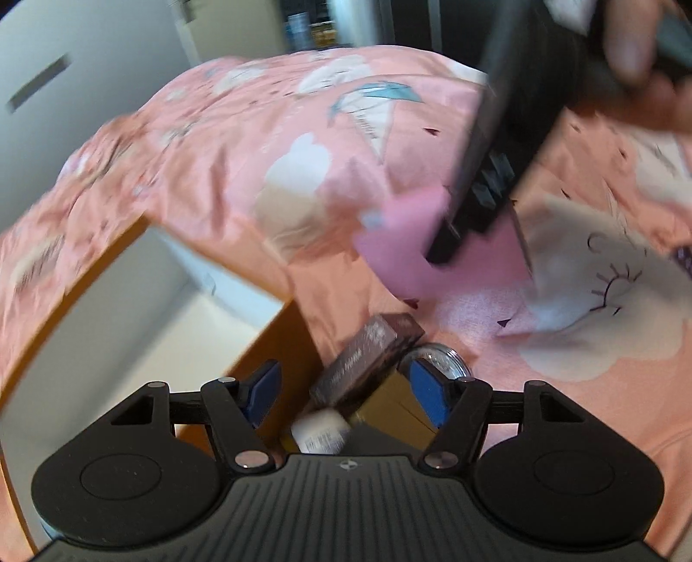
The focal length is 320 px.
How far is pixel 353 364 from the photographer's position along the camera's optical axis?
0.238 metres

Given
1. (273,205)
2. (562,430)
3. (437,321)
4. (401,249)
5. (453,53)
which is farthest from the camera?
(453,53)

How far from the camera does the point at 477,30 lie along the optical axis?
1.213 metres

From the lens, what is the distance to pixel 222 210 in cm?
43.9

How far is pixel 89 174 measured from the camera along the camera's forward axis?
0.688 metres

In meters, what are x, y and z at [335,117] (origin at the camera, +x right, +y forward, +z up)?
(-0.015, 0.346, 0.205)

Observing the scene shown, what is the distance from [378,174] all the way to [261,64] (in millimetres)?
1015

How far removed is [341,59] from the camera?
0.571m

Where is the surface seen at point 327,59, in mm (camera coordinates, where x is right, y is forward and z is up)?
(-62, 789, 687)

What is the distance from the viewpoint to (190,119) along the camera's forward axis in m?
0.766

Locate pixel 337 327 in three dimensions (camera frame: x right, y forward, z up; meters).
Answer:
(-0.011, 0.307, -0.037)

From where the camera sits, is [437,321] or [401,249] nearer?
[401,249]

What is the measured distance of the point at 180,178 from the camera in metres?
0.461

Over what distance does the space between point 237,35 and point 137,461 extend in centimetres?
258.5

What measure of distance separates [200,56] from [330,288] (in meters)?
2.205

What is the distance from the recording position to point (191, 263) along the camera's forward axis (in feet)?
0.993

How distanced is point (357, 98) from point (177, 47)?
6.746 ft

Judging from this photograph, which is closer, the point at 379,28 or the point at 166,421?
the point at 166,421

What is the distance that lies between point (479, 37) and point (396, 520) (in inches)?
77.79

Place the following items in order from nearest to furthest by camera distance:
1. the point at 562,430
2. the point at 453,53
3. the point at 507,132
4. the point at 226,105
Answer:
1. the point at 562,430
2. the point at 507,132
3. the point at 226,105
4. the point at 453,53

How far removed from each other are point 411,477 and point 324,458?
1.9 centimetres

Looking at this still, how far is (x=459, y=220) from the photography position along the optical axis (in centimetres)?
13.8

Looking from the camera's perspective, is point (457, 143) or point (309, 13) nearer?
point (457, 143)
